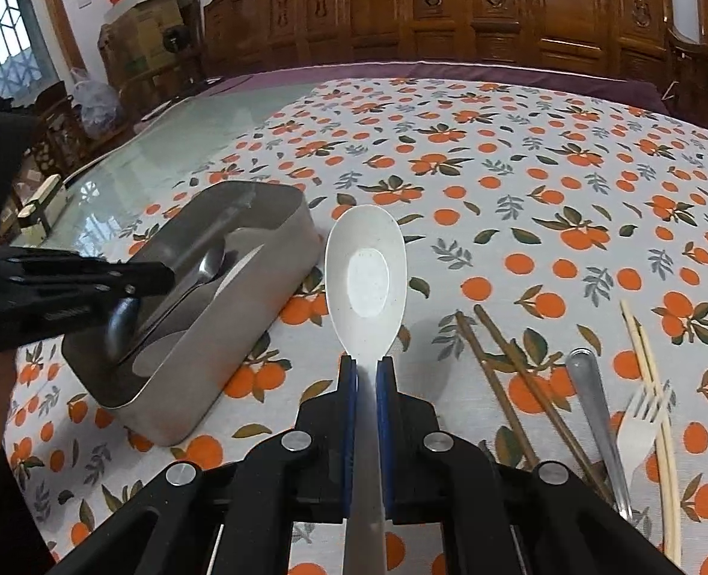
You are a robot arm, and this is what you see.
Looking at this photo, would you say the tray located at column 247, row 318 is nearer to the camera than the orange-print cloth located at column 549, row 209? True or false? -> True
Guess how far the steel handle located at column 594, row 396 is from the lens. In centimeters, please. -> 17.0
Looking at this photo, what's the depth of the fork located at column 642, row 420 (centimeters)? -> 15.1
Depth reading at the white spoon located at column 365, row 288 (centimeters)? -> 14.7
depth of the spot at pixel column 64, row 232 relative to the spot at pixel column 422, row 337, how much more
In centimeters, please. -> 28.7
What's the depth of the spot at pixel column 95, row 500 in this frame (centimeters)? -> 17.8
